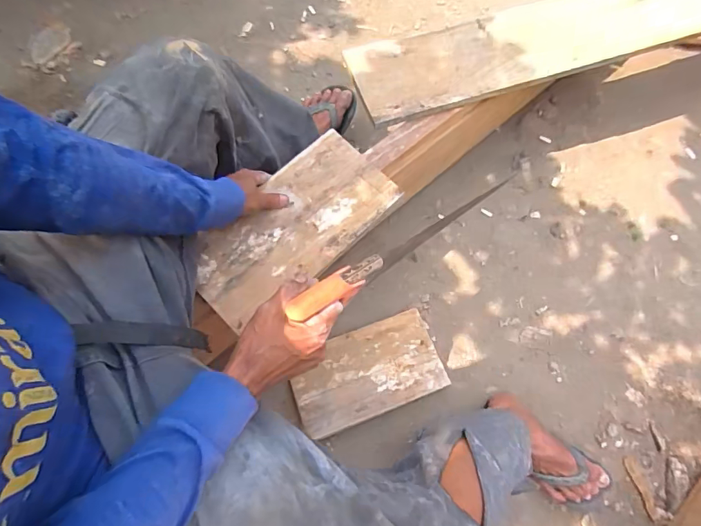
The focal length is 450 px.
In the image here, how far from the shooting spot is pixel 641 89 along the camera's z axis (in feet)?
3.90

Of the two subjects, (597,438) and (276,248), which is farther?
(597,438)

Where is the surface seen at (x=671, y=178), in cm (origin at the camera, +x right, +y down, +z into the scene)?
(79.1, -20.7, 110.7)

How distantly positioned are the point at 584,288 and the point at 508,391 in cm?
29.7

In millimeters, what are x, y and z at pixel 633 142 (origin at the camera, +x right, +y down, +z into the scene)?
(722, -309, 1148)

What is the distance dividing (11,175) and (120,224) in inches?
5.00

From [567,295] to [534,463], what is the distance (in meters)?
0.38

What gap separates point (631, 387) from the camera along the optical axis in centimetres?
91.8

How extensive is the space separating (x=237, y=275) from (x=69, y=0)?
3.225 ft

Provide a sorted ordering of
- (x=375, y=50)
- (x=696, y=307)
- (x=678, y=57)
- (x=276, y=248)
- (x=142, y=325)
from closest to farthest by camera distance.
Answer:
(x=142, y=325) < (x=276, y=248) < (x=375, y=50) < (x=696, y=307) < (x=678, y=57)

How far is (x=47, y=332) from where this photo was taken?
0.39m

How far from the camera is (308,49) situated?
117.9 centimetres

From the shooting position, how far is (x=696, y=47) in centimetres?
119.6

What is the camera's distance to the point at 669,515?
820 mm

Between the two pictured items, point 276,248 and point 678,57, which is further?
point 678,57

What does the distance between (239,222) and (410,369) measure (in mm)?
445

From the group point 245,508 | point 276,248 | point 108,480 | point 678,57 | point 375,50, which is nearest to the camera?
point 108,480

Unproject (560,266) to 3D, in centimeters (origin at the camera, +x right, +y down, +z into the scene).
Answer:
(47.5, 0.8, 101.9)

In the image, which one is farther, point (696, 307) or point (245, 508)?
point (696, 307)

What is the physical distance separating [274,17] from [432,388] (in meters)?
1.02

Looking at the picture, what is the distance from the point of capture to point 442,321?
0.97 m

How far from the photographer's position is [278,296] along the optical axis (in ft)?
1.61

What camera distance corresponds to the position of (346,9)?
124.3 cm
